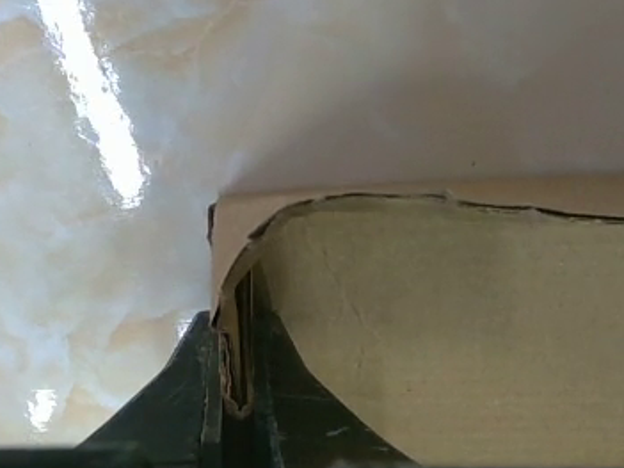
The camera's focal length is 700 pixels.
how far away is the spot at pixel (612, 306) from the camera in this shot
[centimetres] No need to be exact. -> 14
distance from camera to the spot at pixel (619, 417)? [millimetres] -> 159
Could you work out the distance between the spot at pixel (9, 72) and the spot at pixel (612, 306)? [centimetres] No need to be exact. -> 12
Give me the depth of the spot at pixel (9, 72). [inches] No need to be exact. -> 5
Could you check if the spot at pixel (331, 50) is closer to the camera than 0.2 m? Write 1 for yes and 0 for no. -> 1
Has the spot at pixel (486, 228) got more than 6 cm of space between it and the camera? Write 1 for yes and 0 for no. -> 1
